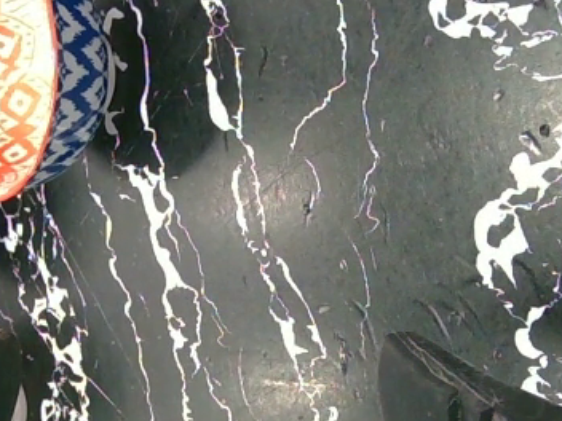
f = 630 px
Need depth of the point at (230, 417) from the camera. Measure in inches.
I'd estimate 10.8 in.
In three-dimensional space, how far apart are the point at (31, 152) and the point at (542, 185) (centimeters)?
Looks like 23.2 cm.
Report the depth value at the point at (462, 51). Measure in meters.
It's 0.204 m away.
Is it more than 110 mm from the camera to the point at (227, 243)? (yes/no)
yes
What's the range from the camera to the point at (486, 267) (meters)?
Depth: 0.204 m.
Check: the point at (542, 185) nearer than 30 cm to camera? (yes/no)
yes
